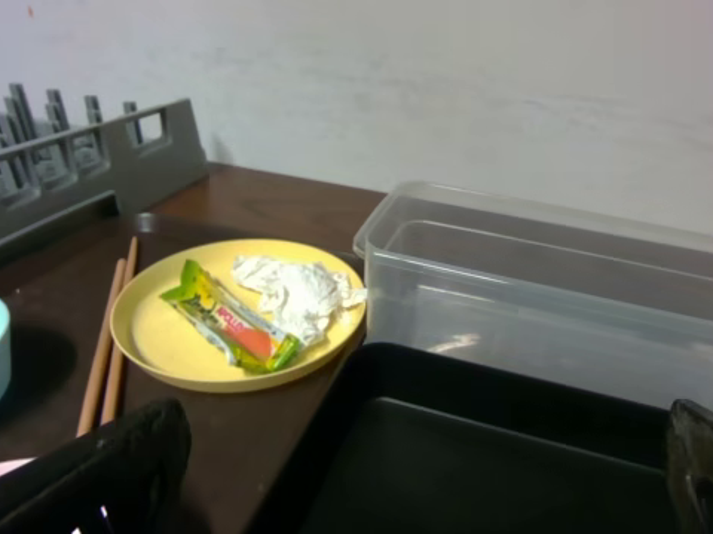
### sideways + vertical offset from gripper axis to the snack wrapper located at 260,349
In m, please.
0.113 meters left, 0.124 meters down

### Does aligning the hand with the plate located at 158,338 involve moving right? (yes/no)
no

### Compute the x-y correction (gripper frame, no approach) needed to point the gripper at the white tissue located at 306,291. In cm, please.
9.1 centimeters left, 10.7 centimeters down

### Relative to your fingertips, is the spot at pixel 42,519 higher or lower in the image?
lower

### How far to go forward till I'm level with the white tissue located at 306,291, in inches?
10.5 inches

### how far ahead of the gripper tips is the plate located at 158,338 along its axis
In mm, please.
221 millimeters

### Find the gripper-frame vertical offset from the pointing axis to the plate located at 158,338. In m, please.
0.122 meters down

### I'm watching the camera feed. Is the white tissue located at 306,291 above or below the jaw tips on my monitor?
above

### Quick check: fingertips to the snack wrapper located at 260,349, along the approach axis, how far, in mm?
212 millimeters

